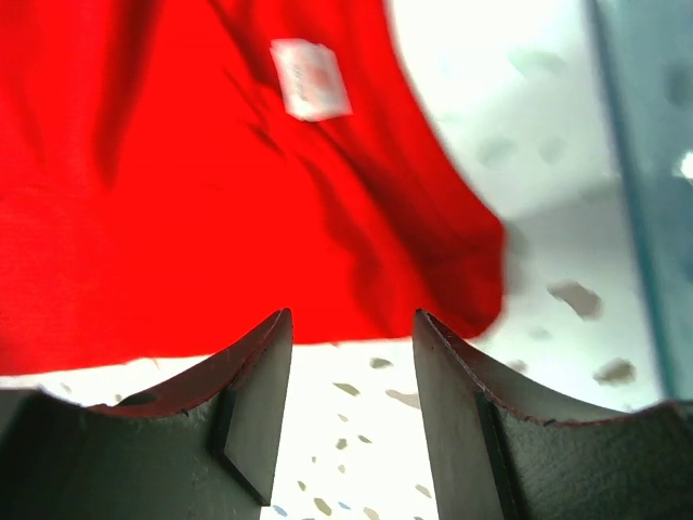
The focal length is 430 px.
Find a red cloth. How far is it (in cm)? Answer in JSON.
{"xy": [174, 210], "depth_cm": 22.6}
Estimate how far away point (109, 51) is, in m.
0.199
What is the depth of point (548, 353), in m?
0.177
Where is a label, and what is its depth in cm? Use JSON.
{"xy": [311, 81], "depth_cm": 16.3}
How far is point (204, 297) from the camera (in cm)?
24.9
